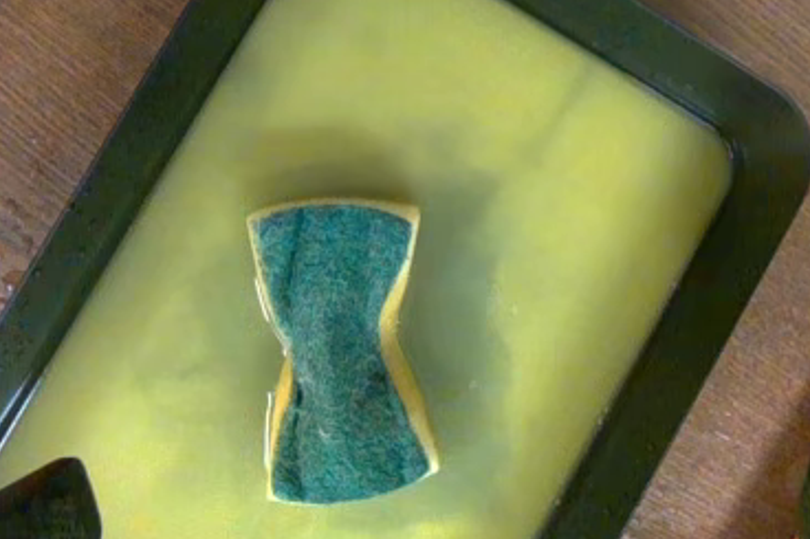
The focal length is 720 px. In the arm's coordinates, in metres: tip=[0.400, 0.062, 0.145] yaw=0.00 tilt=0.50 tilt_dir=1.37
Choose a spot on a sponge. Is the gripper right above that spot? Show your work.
Sponge: at (335, 355)
Spot straight below the gripper: (403, 362)
Error right in the image ≈ -0.020 m
Error up in the image ≈ 0.003 m
Image right, in the arm's axes = (cos(yaw), sin(yaw)) = (cos(0.00), sin(0.00)) = (1.000, 0.000)
Image up, in the arm's axes = (-sin(yaw), cos(yaw)) = (0.000, 1.000)
Move = error right × image right + error up × image up = -0.020 × (1.000, 0.000) + 0.003 × (0.000, 1.000) = (-0.020, 0.003) m
Goal = tip + move = (0.400, 0.062) + (-0.020, 0.003) = (0.380, 0.065) m
Distance to move = √((-0.020)² + 0.003²) = 0.02022 m
Lined up (within 0.02 m)? 0.02022 ≥ 0.02, so no
